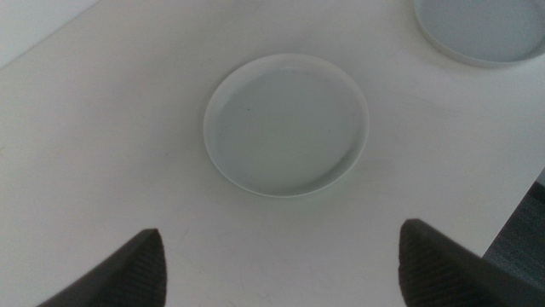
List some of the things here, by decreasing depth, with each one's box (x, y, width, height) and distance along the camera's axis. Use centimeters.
white round plate: [414, 0, 131, 67], 49.6 cm
white round plate: [204, 54, 165, 143], 45.4 cm

